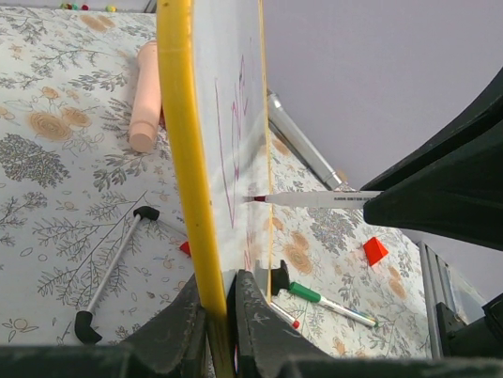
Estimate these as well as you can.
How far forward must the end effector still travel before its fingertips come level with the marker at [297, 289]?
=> 6.1 inches
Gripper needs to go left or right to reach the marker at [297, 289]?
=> right
